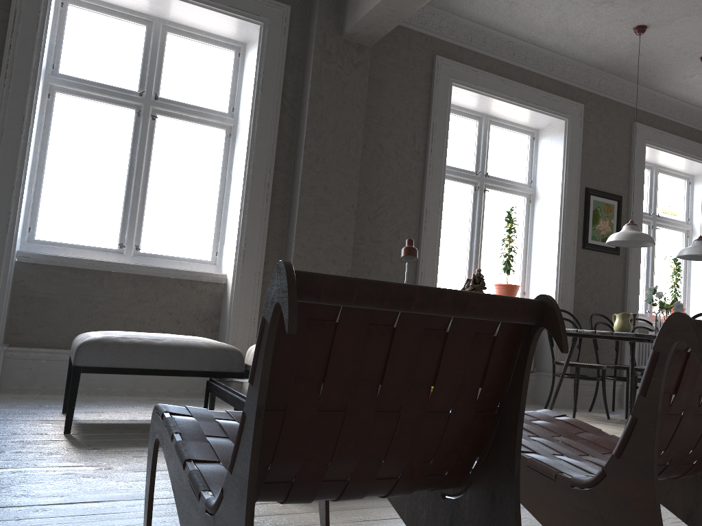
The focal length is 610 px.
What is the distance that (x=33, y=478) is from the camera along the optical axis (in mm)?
2115

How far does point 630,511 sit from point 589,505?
11 cm

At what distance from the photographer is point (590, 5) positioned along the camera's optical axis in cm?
485

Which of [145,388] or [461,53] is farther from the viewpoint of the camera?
[461,53]

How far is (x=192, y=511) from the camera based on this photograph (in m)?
1.12

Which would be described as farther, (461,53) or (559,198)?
(559,198)

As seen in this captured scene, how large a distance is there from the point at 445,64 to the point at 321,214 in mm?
1872

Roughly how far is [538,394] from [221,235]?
10.8ft

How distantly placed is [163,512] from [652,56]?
560 cm

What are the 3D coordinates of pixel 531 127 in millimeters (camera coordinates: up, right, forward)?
(1390, 1578, 6204)

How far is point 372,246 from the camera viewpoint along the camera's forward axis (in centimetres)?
488

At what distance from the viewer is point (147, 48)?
14.8ft

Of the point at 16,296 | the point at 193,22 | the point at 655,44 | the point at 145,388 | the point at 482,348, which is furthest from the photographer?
the point at 655,44

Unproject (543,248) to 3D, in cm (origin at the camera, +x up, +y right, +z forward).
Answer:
(15, 165, 599)

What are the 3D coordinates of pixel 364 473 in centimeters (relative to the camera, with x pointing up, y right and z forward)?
(-37, -2, 108)

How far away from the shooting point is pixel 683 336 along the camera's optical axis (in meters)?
1.23

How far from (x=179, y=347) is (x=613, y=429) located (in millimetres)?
3224

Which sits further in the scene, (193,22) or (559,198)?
(559,198)

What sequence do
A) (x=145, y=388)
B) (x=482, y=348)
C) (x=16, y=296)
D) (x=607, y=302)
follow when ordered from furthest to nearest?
(x=607, y=302) > (x=145, y=388) > (x=16, y=296) > (x=482, y=348)

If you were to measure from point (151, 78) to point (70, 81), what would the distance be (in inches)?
21.4

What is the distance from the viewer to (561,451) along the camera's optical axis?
1.72 metres

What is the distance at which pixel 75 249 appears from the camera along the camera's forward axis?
4202 mm

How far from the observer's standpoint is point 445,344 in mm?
1046
